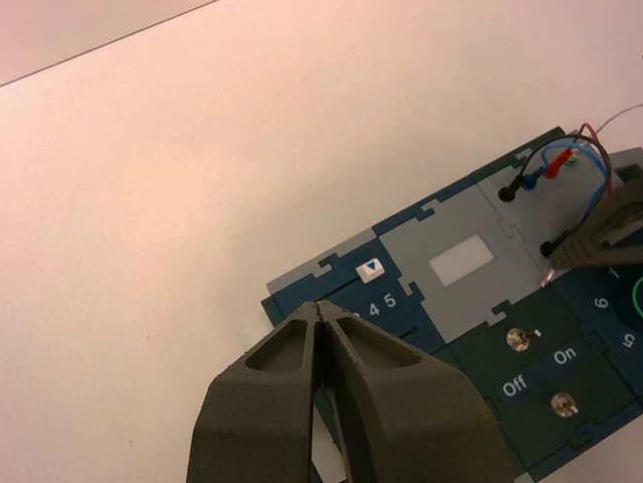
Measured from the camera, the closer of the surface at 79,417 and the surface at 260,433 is the surface at 260,433.
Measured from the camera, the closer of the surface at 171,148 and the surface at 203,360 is the surface at 203,360.
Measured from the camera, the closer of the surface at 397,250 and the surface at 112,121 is the surface at 397,250.
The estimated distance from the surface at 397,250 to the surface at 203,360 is 212 millimeters.
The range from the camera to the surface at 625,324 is 346 millimeters.
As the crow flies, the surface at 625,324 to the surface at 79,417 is 471 millimeters.
